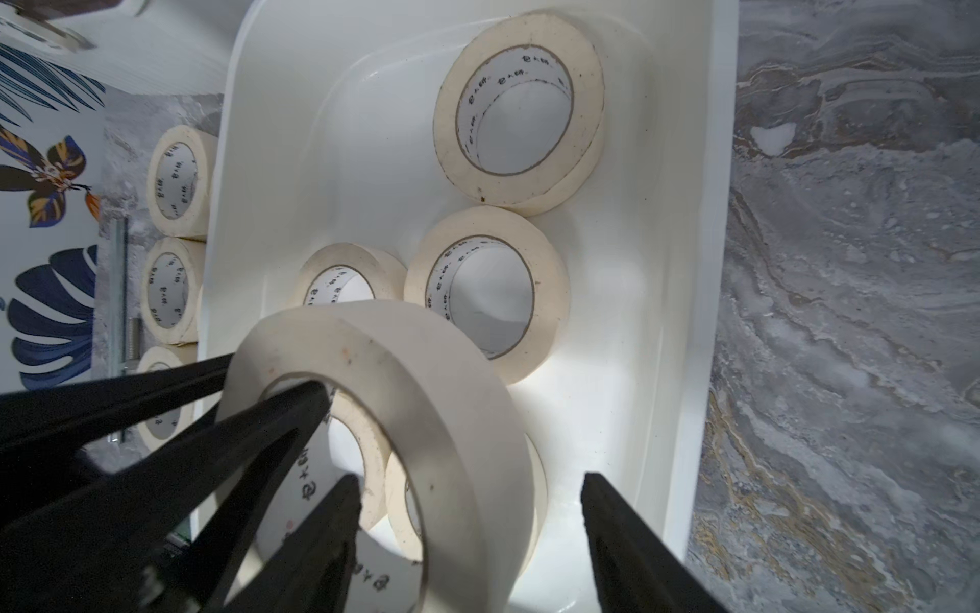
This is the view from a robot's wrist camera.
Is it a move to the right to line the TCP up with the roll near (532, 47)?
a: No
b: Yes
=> b
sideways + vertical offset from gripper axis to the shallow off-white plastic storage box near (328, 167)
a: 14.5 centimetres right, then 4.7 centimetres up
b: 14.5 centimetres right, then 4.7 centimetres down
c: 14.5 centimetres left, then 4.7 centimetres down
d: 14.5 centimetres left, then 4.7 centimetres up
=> d
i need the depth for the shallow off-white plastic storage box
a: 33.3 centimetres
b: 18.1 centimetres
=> a
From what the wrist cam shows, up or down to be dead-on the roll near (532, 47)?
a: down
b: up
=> b
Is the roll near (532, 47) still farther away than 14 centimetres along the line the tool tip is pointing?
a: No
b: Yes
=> b
